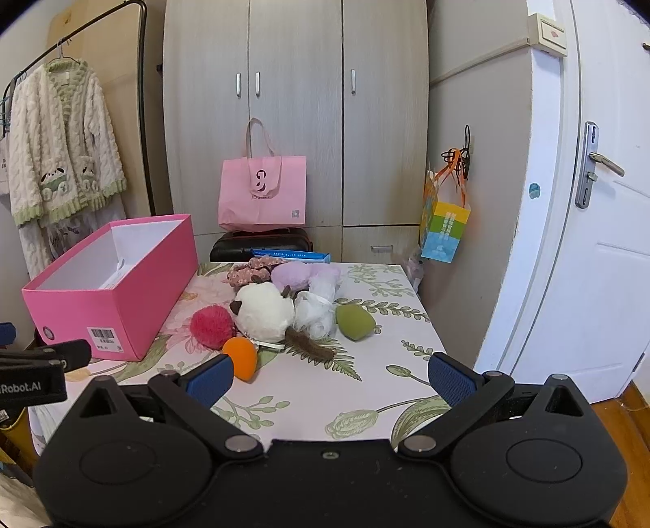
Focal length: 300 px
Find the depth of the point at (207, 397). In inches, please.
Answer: 4.0 in.
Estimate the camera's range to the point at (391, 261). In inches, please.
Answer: 52.6 in.
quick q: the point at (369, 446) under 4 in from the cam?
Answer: Yep.
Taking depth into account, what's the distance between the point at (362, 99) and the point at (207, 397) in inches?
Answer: 45.8 in.
